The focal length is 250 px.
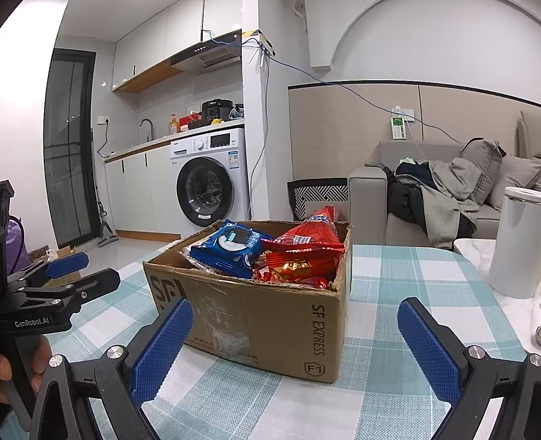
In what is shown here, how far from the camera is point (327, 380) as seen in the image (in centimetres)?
19.4

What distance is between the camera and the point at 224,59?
6.591ft

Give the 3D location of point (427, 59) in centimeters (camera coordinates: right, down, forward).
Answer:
(138.5, -151.8, 159.0)

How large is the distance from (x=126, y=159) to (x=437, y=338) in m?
2.813

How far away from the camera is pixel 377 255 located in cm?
46.7

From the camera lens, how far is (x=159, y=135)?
2598 millimetres

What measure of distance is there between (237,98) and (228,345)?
2.294m

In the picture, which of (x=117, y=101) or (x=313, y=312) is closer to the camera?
(x=313, y=312)

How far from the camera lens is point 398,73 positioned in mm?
1739

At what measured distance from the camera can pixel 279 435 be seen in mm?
145

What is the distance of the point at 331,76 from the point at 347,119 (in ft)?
1.695

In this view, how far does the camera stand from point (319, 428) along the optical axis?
14.7cm

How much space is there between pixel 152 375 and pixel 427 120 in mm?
2200

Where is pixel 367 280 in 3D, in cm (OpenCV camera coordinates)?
(15.9, 10.0, 37.8)

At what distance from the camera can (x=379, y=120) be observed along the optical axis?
1.752 metres

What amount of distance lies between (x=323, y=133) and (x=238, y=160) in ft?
2.581

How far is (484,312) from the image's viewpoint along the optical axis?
0.754ft

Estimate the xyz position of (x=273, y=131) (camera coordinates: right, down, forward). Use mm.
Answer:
(13, -653, 1757)

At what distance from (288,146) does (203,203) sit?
2.751 feet

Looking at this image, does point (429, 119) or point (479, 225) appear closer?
point (479, 225)

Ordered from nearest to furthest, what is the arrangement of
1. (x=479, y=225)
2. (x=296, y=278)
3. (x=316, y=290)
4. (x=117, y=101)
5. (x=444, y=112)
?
(x=316, y=290) → (x=296, y=278) → (x=479, y=225) → (x=444, y=112) → (x=117, y=101)

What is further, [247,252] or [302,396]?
[247,252]

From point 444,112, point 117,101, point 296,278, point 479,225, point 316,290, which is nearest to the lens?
point 316,290
